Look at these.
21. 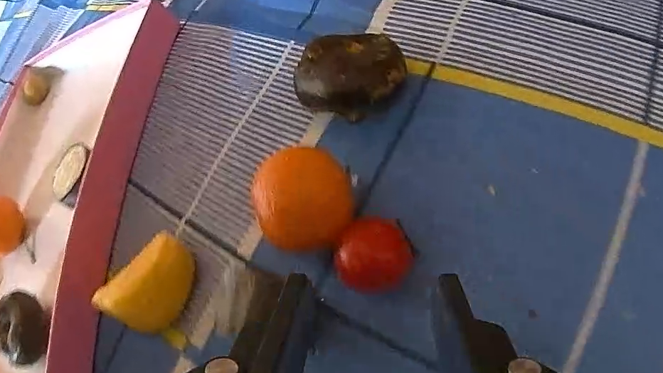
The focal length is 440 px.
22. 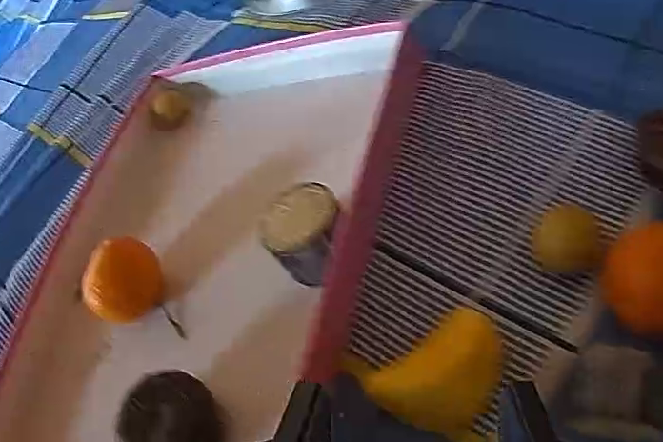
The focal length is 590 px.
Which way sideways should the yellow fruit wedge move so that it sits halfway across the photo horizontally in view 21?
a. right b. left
a. right
